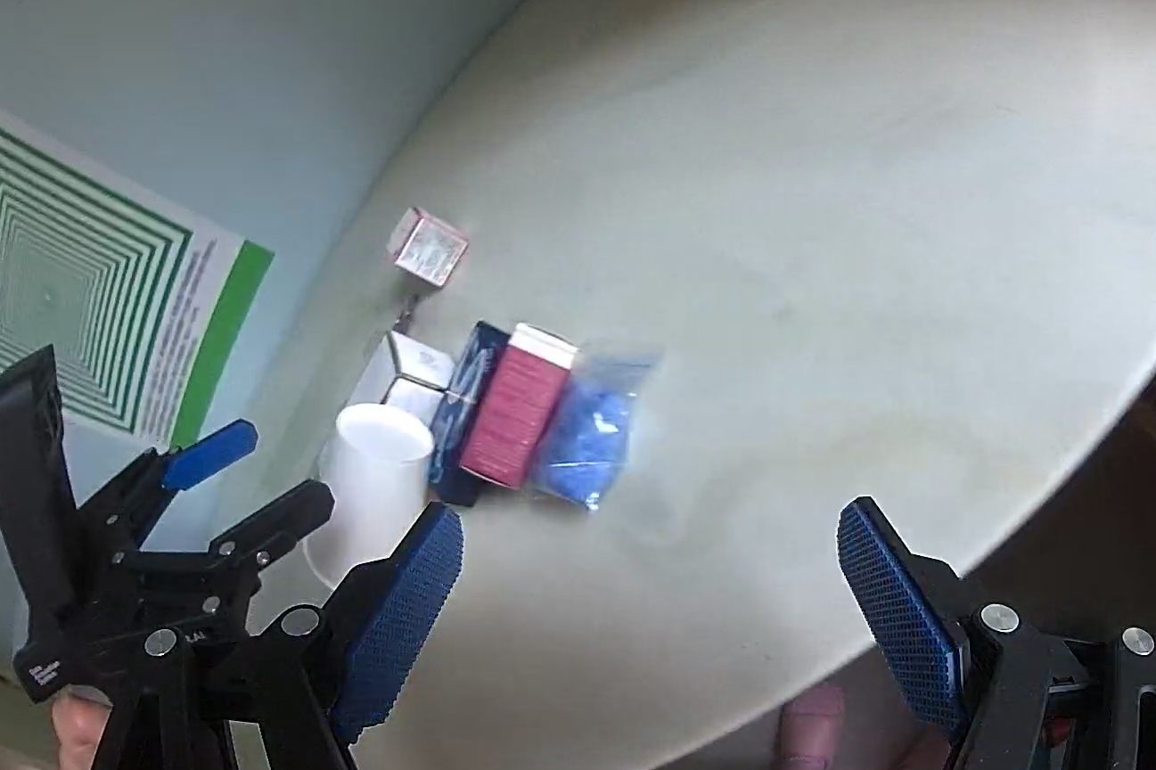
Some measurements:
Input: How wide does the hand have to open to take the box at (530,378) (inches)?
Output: 1.2
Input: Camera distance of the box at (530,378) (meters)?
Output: 0.242
